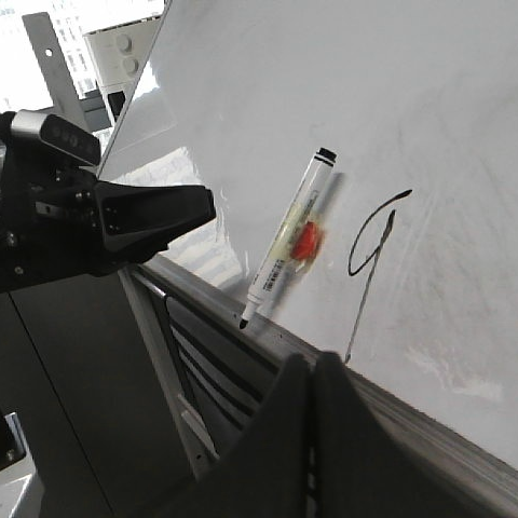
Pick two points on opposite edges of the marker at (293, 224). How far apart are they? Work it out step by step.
Physical span ≈ 13.6 cm
Edge pixels: (244, 327), (329, 150)
Apparent span = √((329 − 244)² + (327 − 150)²) = 196 px
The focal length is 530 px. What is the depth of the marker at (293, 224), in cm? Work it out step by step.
Distance = focal length × physical span / apparent span = 530 × 13.6 / 196 = 36.8 cm
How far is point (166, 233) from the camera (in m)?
0.35
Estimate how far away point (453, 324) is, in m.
0.26
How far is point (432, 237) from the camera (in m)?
0.29
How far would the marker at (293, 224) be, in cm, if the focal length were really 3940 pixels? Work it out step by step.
Distance = focal length × physical span / apparent span = 3940 × 13.6 / 196 = 273.4 cm
